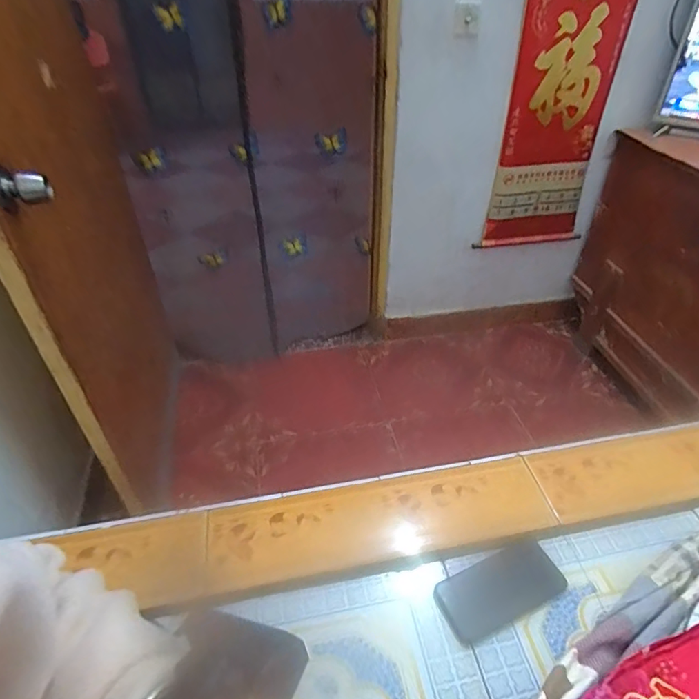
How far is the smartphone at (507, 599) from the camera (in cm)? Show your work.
Edges: (445, 619), (552, 560)
True size across the view ~ 16.2 cm
Size in the image = sqrt((552 - 445)**2 + (619 - 560)**2) = 122 px
Focal length ~ 490 px
Distance from the camera = focal length * true size / size in the image = 490 * 16.2 / 122 = 65.1 cm
